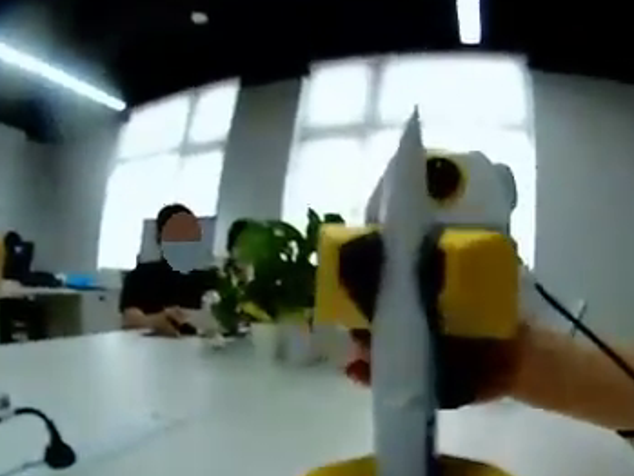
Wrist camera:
Operator: Has the toothpaste tube at (402, 402) got more than 10cm of space between it and the camera?
Robot: No.
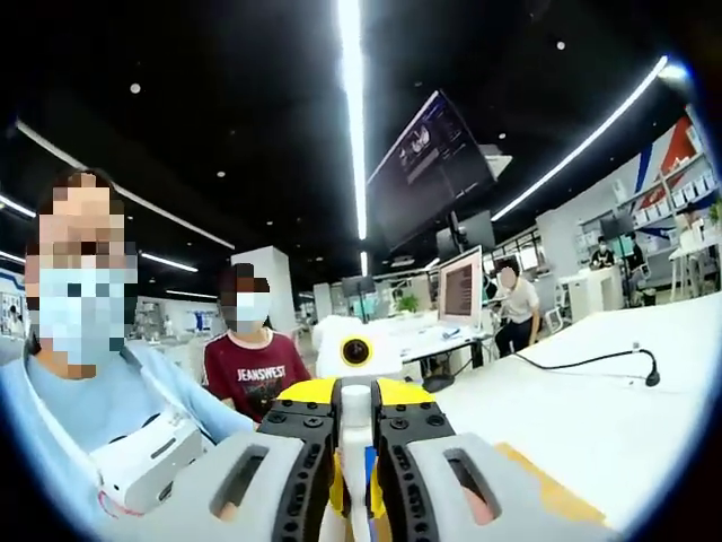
Operator: Has the narrow white cap at (355, 404) got more than 5cm of space between it and the camera?
Robot: Yes.
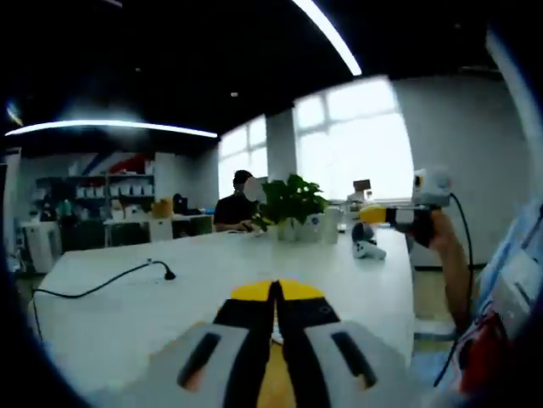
Operator: Has the point at (324, 308) got more than 10cm of space between it and the camera?
Robot: No.
